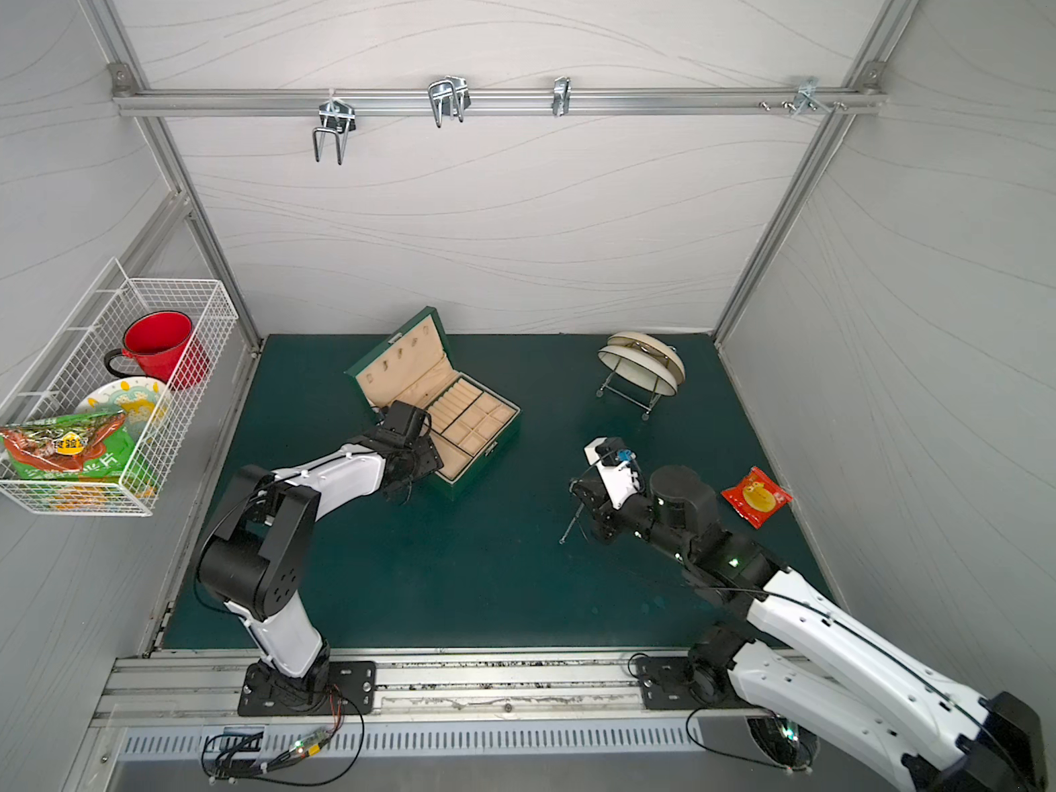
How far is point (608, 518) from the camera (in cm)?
67.4
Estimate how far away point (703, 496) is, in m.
0.564
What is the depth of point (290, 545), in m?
0.475
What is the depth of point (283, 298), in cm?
117.6
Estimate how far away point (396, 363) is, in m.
0.980
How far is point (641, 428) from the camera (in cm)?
107.6
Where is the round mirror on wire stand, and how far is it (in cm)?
(645, 369), 94.4 cm
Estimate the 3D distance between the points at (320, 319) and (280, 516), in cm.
81.5
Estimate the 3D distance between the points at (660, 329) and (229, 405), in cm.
107.7
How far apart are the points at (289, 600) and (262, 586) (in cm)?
4.8
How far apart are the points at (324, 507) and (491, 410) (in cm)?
53.5
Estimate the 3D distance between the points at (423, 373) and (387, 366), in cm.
10.7
